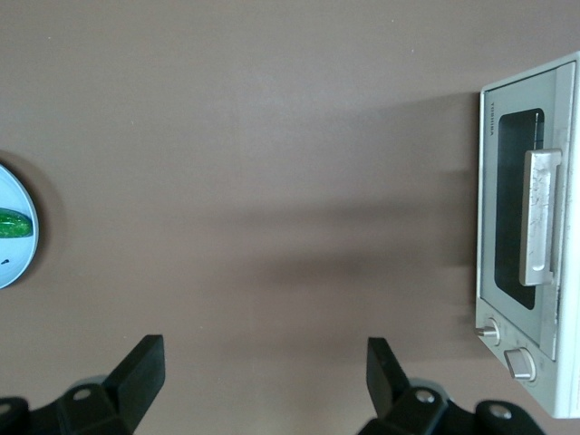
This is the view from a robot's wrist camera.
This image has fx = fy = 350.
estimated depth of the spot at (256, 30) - 49.1 cm.
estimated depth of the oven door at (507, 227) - 43.0 cm.
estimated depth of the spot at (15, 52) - 50.5 cm.
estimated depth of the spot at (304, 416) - 60.0 cm.
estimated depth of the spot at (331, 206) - 53.2 cm.
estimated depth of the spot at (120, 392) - 10.6 cm.
